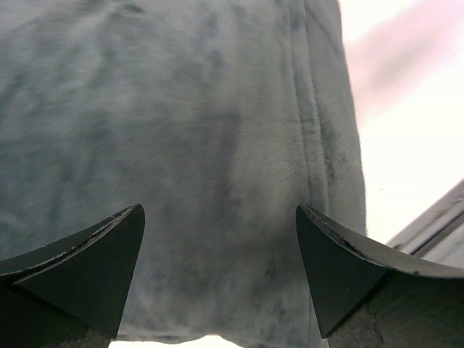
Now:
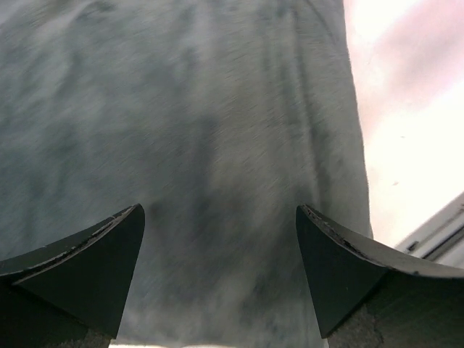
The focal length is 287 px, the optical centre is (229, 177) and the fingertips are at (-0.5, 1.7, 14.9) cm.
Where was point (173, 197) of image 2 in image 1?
[197, 184]
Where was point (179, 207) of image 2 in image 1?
[202, 194]
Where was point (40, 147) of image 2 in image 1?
[72, 133]
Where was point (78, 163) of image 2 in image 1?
[109, 149]
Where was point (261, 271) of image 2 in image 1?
[273, 256]
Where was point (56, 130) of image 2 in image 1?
[89, 117]
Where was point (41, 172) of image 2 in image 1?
[71, 157]
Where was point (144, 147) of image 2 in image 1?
[173, 137]
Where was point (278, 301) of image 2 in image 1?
[287, 281]
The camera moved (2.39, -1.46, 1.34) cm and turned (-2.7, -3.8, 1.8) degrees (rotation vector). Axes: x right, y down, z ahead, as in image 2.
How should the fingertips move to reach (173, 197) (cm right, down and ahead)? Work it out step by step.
In image 1: (197, 184)
Lens distortion: small
With the camera's turn undone = (197, 184) rotated by (2.7, 3.8, -1.8) degrees = (216, 171)
Shift in x = 216 − 173 = 43 px
Pixels from centre = 216 − 229 = -13 px
Depth = (focal length × move right − pixels from centre × move ahead) / shift = (287 × 2.39 − (-13) × 1.34) / 43 = (685.93 − (-17.42)) / 43 = 703.35 / 43 = 16.4 cm
Right of the camera = (x − centre x) × depth / focal length = (173 − 229) × 16.4 / 287 = -3.2 cm
Down from the camera = (y − centre y) × depth / focal length = (197 − 177) × 16.4 / 287 = 1.1 cm
From the fingertips = (right, down, depth) − fingertips = (-3.2, 1.1, 16.4) − (-0.5, 1.7, 14.9) = (-2.7, -0.6, 1.5) cm
Between the fingers? maybe
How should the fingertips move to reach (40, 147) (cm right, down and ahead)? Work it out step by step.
In image 1: (72, 133)
Lens distortion: small
With the camera's turn undone = (72, 133) rotated by (2.7, 3.8, -1.8) degrees = (93, 125)
Shift in x = 93 − 40 = 53 px
Pixels from centre = 93 − 229 = -136 px
Depth = (focal length × move right − pixels from centre × move ahead) / shift = (287 × 2.39 − (-136) × 1.34) / 53 = (685.93 − (-182.24)) / 53 = 868.17 / 53 = 16.4 cm
Right of the camera ≈ -11.0 cm
Down from the camera ≈ -1.7 cm
From the fingertips = (right, down, depth) − fingertips = (-11.0, -1.7, 16.4) − (-0.5, 1.7, 14.9) = (-10.5, -3.4, 1.5) cm
Between the fingers? no
